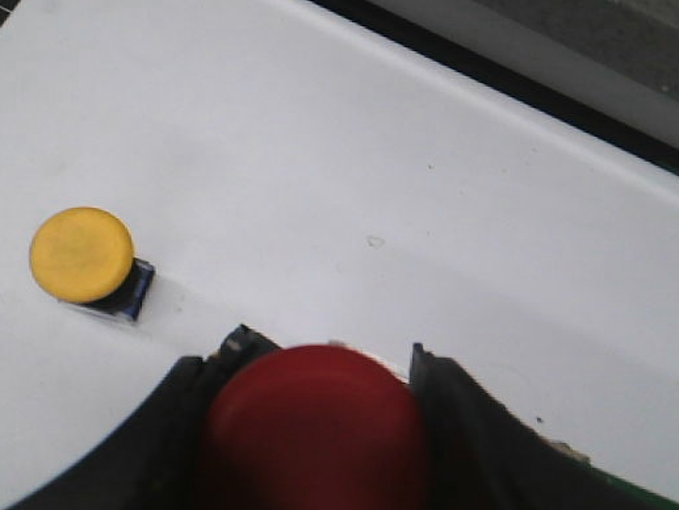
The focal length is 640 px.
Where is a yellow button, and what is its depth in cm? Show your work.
Pixel: (80, 249)
Edges: (30, 255), (133, 255)
Span in pixels = 133 − 30 = 103 px
Real span ≈ 3.7 cm
Depth = focal length × real span ÷ span in pixels = 640 × 3.7 ÷ 103 = 23.0 cm
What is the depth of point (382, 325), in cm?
33.2
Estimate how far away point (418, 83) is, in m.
0.372
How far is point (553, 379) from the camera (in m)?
0.336
